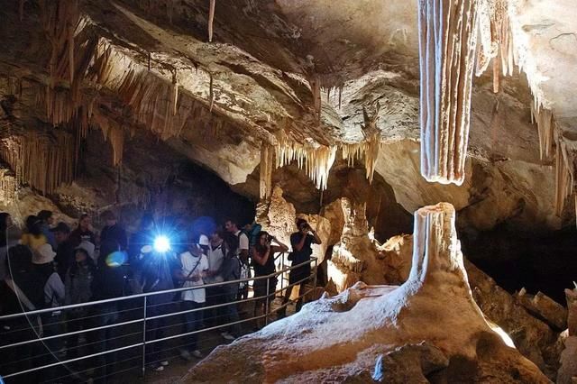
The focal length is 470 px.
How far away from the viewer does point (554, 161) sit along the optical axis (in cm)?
673

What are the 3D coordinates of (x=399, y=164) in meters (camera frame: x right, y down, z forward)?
(2.54, -0.63, 10.61)

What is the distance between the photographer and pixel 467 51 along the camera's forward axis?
382 cm

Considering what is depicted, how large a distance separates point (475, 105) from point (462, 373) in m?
3.97

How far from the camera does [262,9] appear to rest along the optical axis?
5277mm

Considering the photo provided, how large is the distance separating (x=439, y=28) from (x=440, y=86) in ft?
1.51

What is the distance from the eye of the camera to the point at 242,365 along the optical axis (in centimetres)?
340

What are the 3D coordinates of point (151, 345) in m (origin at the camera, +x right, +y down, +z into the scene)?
(-1.59, 1.78, 5.39)

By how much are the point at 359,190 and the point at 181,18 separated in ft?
28.4

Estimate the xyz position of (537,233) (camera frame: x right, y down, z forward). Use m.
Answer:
(5.73, 0.94, 10.70)

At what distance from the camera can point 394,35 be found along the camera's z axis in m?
5.35

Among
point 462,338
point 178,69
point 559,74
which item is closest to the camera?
point 462,338

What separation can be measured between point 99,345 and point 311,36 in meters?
4.22

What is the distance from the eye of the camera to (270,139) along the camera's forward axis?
9750 millimetres

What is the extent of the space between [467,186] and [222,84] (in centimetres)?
595

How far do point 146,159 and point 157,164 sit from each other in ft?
1.25

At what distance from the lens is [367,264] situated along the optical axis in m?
8.92

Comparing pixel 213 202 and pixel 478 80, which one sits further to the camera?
pixel 213 202

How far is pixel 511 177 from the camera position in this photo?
29.8 feet

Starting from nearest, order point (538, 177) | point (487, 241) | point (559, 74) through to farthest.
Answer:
point (559, 74) < point (538, 177) < point (487, 241)

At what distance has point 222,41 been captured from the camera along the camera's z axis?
593 cm

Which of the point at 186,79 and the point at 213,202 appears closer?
the point at 186,79
